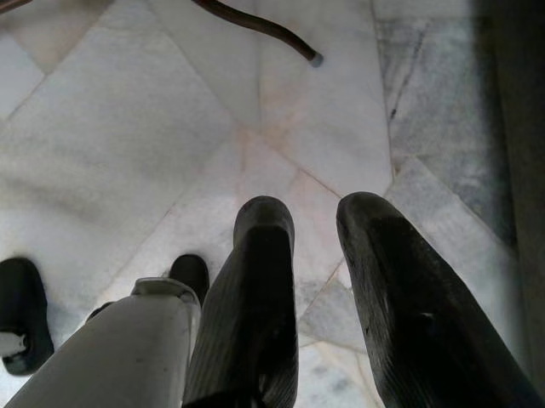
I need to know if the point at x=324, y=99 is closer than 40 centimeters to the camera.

no

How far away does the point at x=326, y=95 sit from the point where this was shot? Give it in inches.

About 26.8 inches from the camera.

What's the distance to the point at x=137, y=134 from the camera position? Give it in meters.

Roughly 0.630 meters from the viewpoint.

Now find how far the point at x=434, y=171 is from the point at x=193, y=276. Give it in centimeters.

My estimate is 51.9 centimeters.

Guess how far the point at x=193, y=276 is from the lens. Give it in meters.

The point at x=193, y=276 sits about 0.585 meters away.

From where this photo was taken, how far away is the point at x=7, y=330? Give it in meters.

Depth: 0.523 meters.

